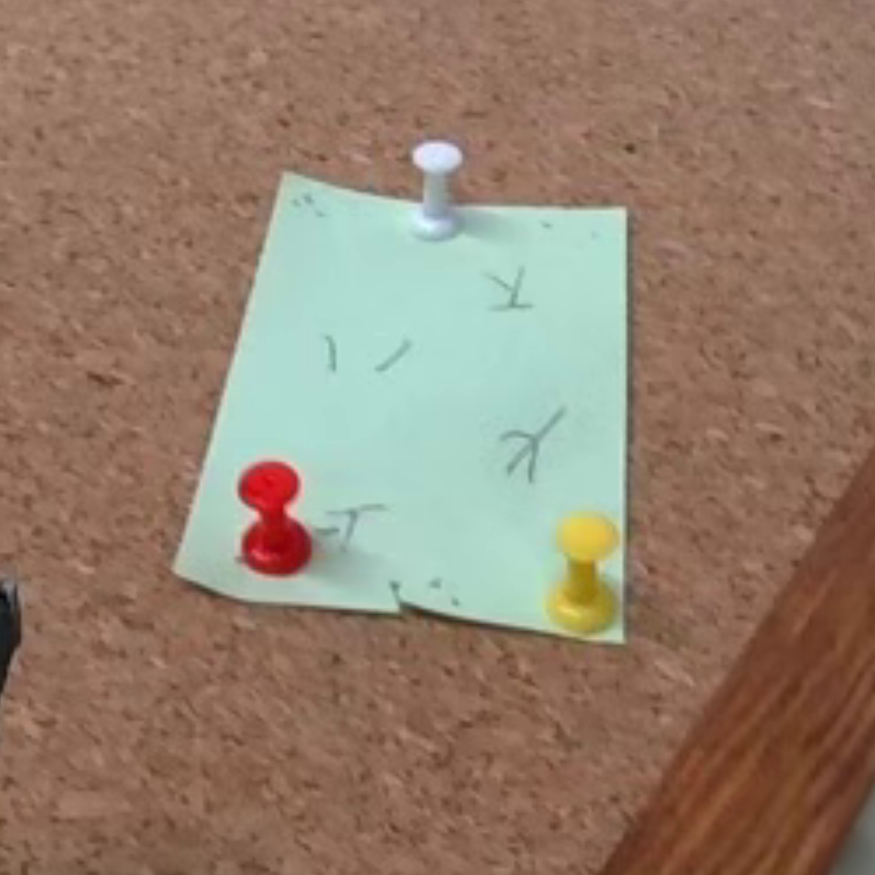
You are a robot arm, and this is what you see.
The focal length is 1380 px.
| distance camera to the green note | 17 centimeters. |
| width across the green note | 5 centimeters. |
